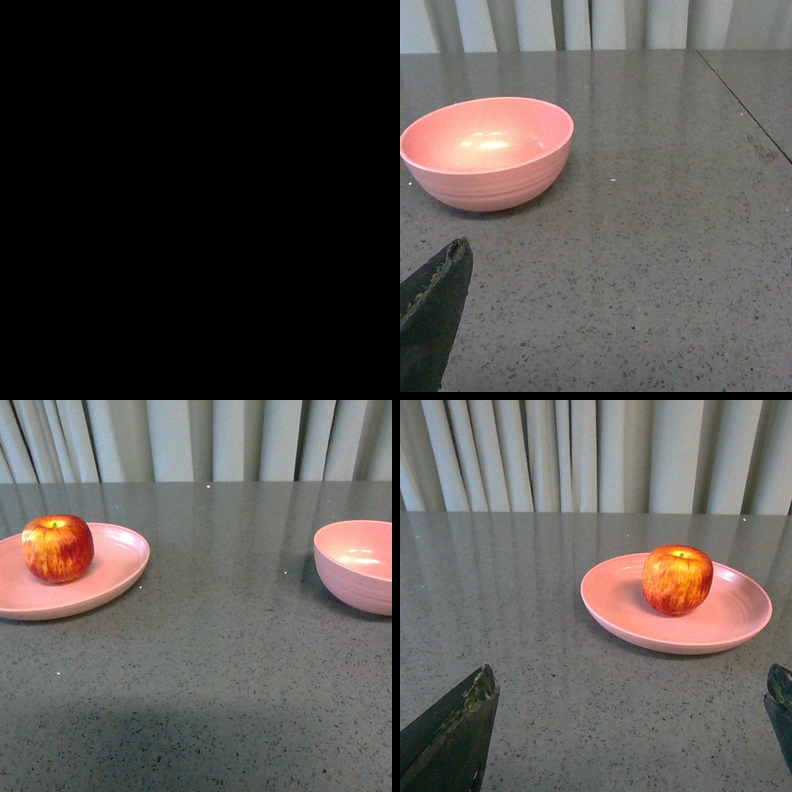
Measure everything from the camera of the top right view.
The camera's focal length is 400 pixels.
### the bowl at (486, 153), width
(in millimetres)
I'd estimate 118 mm.

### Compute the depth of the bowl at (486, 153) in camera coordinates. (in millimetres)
377 mm from the camera.

